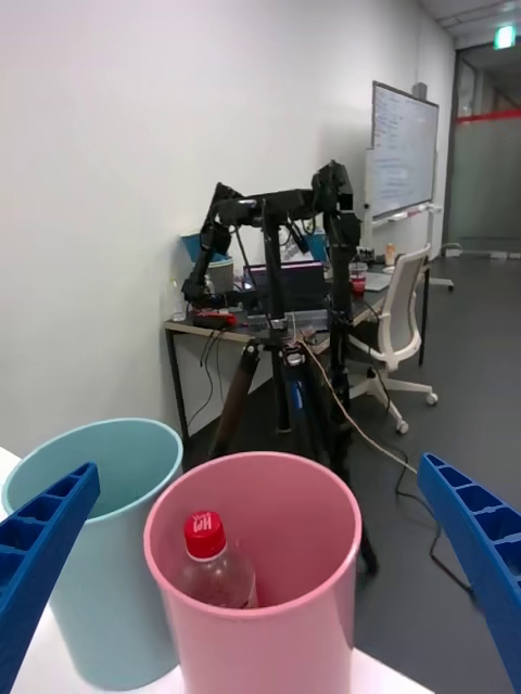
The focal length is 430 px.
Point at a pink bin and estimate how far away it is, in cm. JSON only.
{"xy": [303, 536], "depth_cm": 40.1}
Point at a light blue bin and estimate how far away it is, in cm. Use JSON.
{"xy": [105, 603], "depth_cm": 37.6}
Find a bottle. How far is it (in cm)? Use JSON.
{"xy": [211, 569], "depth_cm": 32.9}
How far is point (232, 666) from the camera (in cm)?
27.8
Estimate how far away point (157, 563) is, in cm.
31.5
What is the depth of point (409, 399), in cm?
255.7
